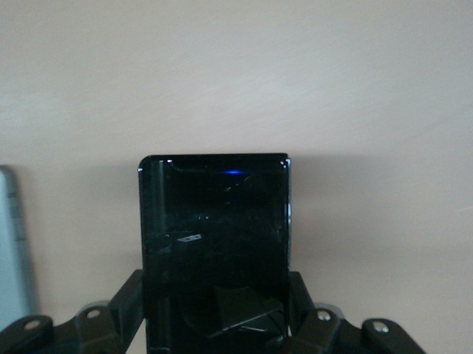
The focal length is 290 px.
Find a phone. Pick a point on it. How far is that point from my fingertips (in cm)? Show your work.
Where the fingertips would meet: pixel (219, 282), depth ≈ 16.4 cm
Phone: pixel (216, 210), depth ≈ 12.9 cm
Ahead = object depth - fingertip depth = 12.9 - 16.4 = -3.5 cm
Right of the fingertips ≈ 0.1 cm
Down from the fingertips ≈ -4.5 cm
Total distance = √(ahead² + right² + down²) = √((-3.5)² + 0.1² + (-4.5)²) = 5.7 cm
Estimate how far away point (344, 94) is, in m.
0.178
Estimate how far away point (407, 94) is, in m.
0.175
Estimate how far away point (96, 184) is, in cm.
19.6
